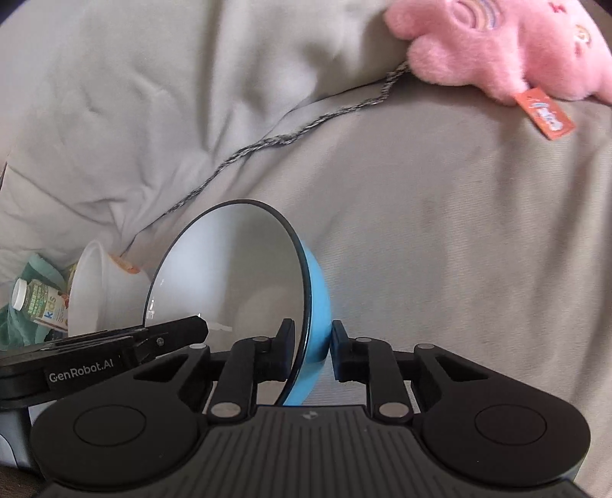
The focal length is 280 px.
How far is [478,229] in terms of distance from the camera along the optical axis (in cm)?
16.3

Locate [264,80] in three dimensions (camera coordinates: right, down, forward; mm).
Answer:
(-45, -176, 242)

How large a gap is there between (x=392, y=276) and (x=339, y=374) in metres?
0.10

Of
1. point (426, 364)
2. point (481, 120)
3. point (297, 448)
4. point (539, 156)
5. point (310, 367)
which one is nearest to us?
point (297, 448)

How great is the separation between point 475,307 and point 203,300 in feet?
0.58

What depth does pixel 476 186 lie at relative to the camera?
0.562ft

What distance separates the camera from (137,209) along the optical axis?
0.38 metres

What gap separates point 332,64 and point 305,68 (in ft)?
0.09

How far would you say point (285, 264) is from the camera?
0.572ft

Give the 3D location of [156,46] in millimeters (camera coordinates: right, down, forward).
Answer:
(-153, -210, 193)

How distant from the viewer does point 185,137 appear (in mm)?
298

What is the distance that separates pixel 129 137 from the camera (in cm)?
28.0

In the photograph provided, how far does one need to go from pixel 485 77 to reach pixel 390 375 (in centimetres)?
23.8

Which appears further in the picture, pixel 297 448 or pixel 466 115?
pixel 466 115

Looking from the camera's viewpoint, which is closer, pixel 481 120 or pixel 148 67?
pixel 481 120

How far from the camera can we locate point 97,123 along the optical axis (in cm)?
24.8

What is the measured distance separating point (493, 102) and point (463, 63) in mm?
45

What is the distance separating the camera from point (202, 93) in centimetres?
25.1

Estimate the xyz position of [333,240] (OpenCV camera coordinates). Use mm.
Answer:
(18, -13, 211)

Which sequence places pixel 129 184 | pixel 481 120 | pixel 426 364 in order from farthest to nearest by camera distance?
pixel 129 184 → pixel 481 120 → pixel 426 364

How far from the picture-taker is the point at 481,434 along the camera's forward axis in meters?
0.04

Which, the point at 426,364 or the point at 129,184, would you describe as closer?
the point at 426,364

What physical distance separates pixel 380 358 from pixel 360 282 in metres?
0.11
